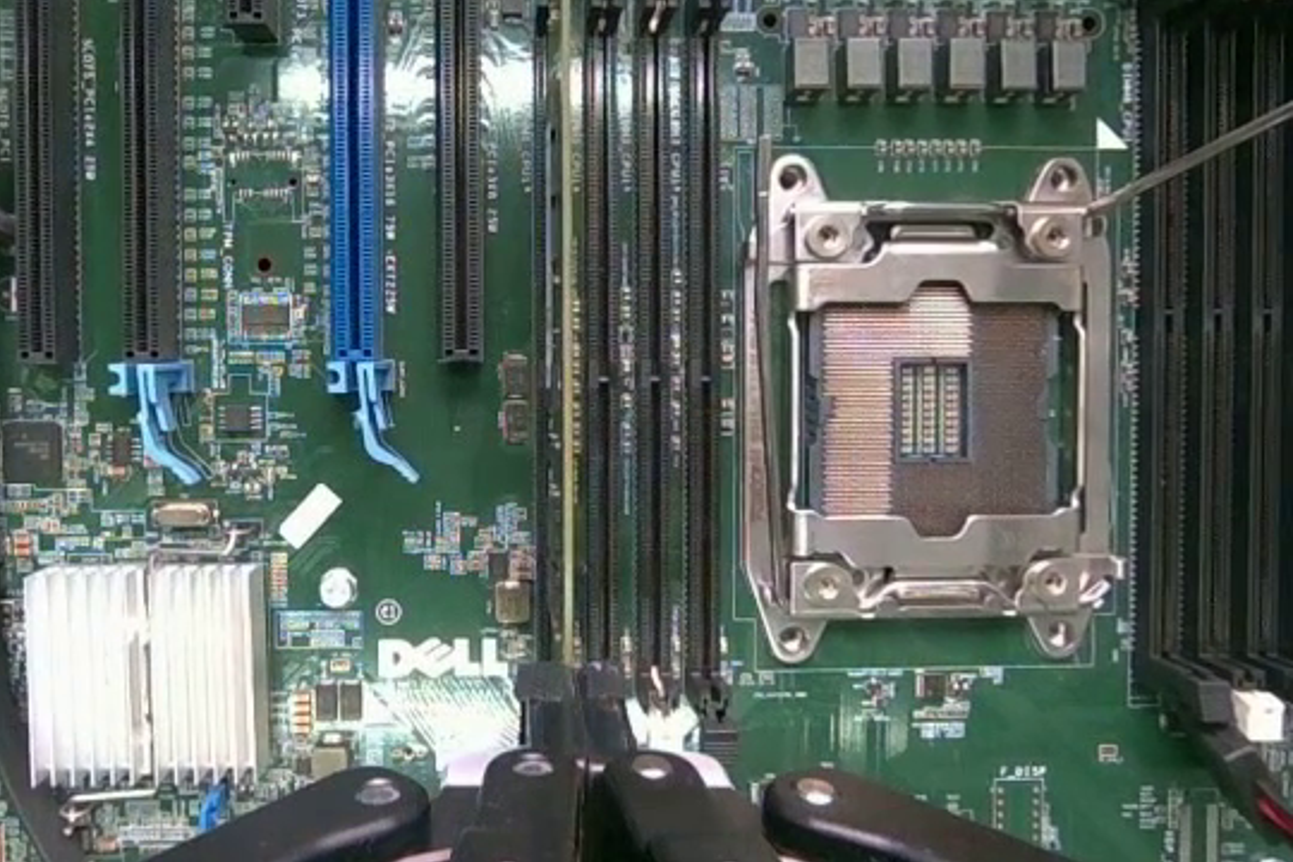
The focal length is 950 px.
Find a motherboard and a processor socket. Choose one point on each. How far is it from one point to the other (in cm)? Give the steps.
Motherboard: pixel (544, 235), depth ≈ 18.9 cm
Processor socket: pixel (927, 343), depth ≈ 19.0 cm
Difference across the image ≈ 8.0 cm
Depth difference = 19.0 - 18.9 = 0.1 cm
Straight-line distance = sqrt(difference across the image^2 + depth difference^2) = sqrt(8.0^2 + 0.1^2) = 8.0 cm
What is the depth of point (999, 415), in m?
0.191
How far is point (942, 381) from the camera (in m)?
0.191
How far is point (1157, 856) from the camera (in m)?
0.197
